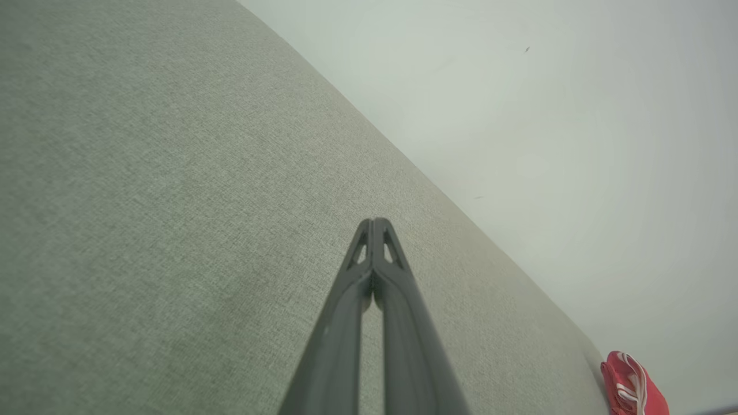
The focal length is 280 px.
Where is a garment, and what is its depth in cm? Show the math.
Position in the image: (633, 387)
Endpoints: (606, 390), (651, 380)
Size in the image = √((651 - 606)² + (390 - 380)²) = 46 px
Actual size ≈ 6.6 cm
Distance = focal length × actual size / size in the image = 280 × 6.6 / 46 = 40.2 cm
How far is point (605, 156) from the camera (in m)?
0.538
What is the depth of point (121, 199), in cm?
13.8
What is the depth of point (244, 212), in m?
0.175
